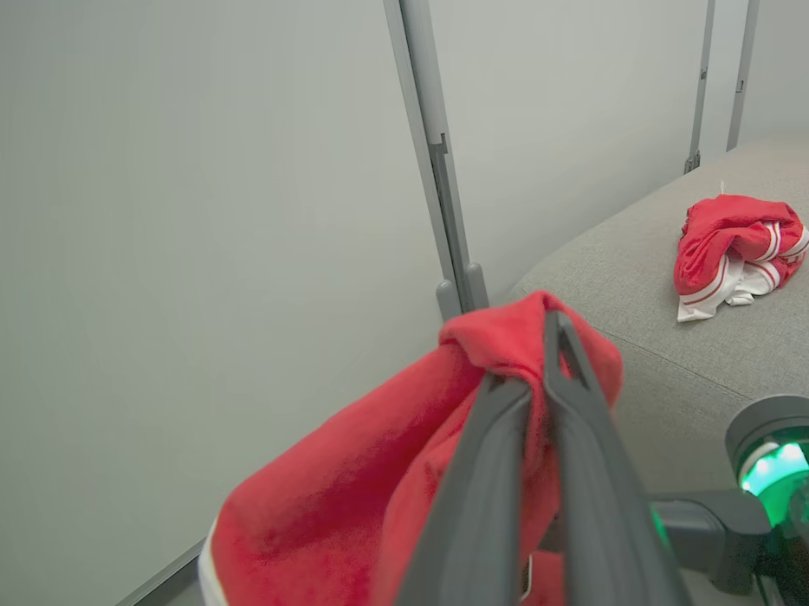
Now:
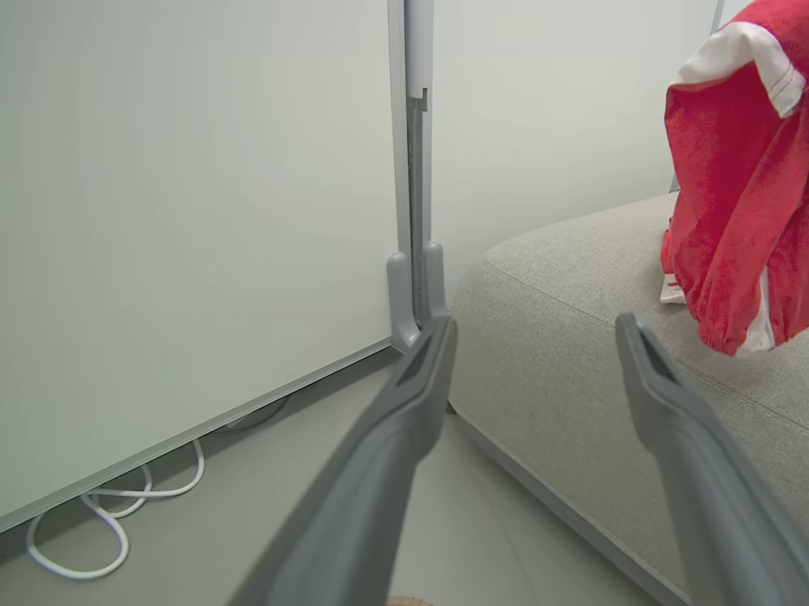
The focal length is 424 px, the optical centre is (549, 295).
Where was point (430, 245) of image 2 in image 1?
[469, 266]
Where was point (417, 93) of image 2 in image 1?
[437, 139]
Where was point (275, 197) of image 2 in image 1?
[336, 261]
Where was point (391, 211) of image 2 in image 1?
[431, 246]
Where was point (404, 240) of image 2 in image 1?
[446, 267]
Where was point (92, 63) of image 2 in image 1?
[178, 194]
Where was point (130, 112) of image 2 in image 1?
[214, 224]
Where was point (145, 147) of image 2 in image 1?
[232, 249]
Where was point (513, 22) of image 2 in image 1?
[512, 47]
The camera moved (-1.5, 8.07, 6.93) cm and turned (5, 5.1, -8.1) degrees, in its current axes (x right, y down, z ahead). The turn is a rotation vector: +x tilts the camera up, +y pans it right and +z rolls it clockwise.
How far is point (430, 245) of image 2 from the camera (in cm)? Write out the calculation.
In image 1: (469, 266)
Lens distortion: small
Corrected for the turn = (469, 266) rotated by (-5, -5.1, 8.1) degrees = (432, 289)
Parallax in y = 289 - 245 = 44 px
Pixels from centre = 289 - 295 = -6 px
Depth = (focal length × move down - pixels from centre × move ahead) / parallax = (424 × 8.07 - (-6) × 6.93) / 44 = (3421.68 - (-41.58)) / 44 = 3463.26 / 44 = 78.7 cm
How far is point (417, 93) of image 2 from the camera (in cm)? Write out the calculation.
In image 1: (437, 139)
Lens distortion: small
Corrected for the turn = (437, 139) rotated by (-5, -5.1, 8.1) degrees = (420, 160)
Parallax in y = 160 - 93 = 67 px
Pixels from centre = 160 - 295 = -135 px
Depth = (focal length × move down - pixels from centre × move ahead) / parallax = (424 × 8.07 - (-135) × 6.93) / 67 = (3421.68 - (-935.55)) / 67 = 4357.23 / 67 = 65.0 cm
